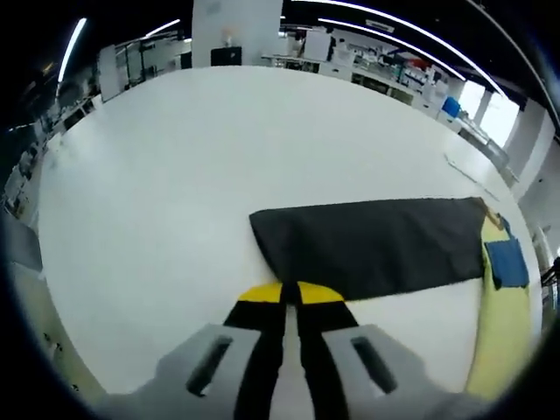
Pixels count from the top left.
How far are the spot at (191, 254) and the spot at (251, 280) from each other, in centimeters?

5.6 centimeters

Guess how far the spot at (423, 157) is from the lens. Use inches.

12.4 inches

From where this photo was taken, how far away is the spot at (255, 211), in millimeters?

173 millimeters

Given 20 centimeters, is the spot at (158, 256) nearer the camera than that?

yep

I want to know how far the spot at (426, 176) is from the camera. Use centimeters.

26.2 centimeters

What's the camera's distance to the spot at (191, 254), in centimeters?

13.6 centimeters

